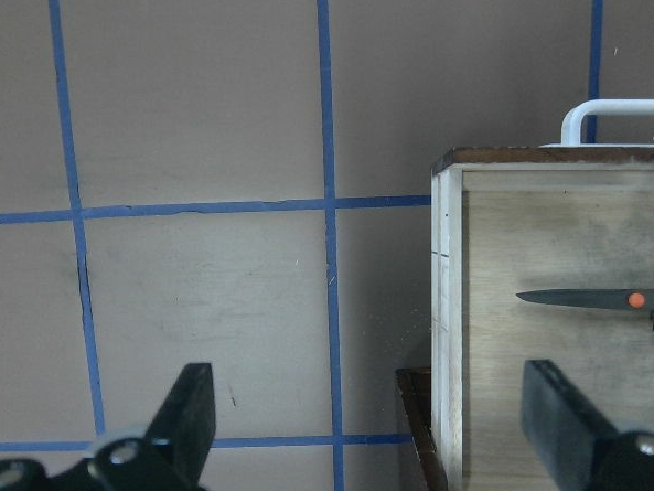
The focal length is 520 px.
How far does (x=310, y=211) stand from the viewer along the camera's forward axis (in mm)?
486

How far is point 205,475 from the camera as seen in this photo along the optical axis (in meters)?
0.53

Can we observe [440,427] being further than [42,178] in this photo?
No

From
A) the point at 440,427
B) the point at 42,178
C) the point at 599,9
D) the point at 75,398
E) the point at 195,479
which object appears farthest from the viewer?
the point at 75,398

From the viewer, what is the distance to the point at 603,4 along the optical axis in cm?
44.9

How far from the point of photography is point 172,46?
46.6 cm

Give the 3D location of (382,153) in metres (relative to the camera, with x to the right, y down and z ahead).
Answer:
(0.051, -0.085, 0.476)

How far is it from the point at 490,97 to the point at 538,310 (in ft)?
0.67

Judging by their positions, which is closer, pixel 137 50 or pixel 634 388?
pixel 634 388

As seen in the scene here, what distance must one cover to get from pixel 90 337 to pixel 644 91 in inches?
22.46

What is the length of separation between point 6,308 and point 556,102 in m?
0.56

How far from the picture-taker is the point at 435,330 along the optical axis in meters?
0.37

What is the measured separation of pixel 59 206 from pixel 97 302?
0.324 ft

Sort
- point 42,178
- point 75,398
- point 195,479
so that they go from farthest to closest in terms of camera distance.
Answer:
point 75,398 → point 42,178 → point 195,479

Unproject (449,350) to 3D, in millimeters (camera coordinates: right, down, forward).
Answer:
(78, 67, 330)

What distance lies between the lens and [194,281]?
50.0 cm

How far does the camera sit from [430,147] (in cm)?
47.4

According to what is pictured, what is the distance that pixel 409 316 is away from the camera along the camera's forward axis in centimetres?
49.9

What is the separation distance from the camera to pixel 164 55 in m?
0.47

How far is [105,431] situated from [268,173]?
0.31 m

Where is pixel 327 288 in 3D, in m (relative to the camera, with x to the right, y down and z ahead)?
(0.000, 0.041, 0.497)

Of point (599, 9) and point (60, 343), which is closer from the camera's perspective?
point (599, 9)

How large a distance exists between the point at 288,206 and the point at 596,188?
258mm
